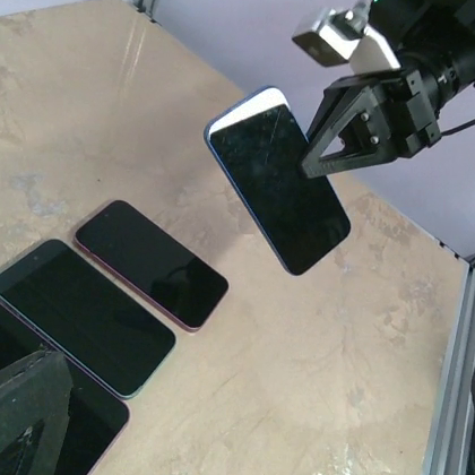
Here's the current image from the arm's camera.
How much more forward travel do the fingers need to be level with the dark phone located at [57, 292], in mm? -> 228mm or so.
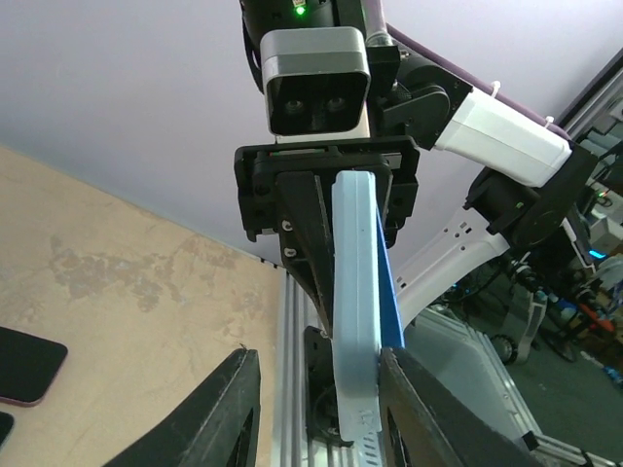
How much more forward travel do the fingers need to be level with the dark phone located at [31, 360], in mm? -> 216mm or so.
